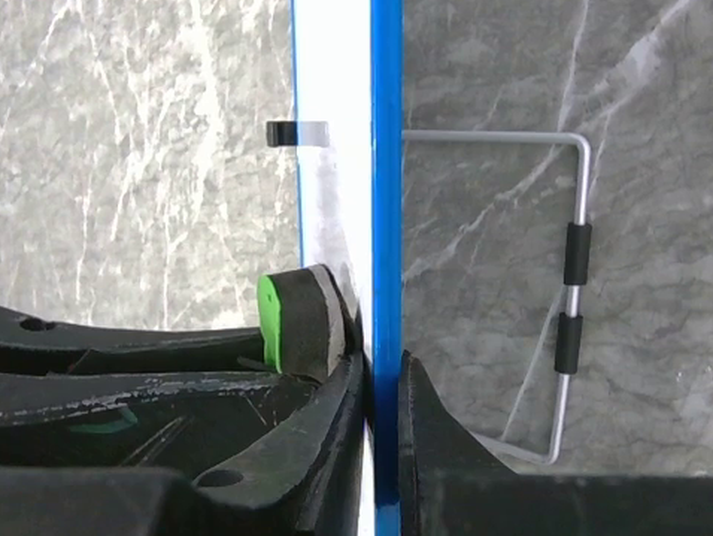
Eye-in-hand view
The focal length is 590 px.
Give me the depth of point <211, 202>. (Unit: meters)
I'd estimate 0.411 m.
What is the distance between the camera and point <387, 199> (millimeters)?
Point <387, 199> sits about 118 mm away.
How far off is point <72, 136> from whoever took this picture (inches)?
20.5 in or so.
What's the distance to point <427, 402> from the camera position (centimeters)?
Approximately 10.8 cm.
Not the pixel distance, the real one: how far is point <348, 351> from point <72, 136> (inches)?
The distance is about 17.8 in.
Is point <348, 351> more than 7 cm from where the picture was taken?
Yes
